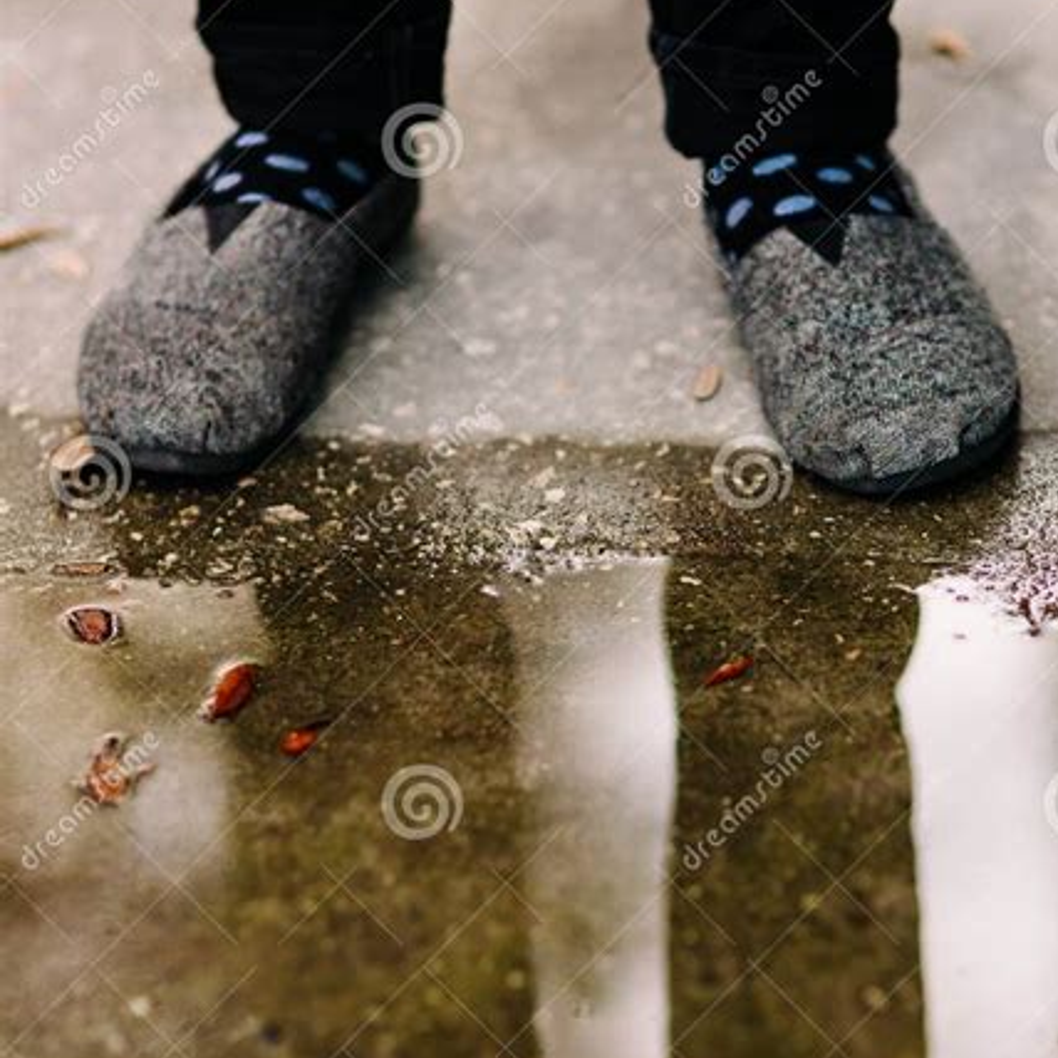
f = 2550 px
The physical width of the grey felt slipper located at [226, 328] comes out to 10.2 cm.
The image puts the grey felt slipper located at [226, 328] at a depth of 109.7 cm.
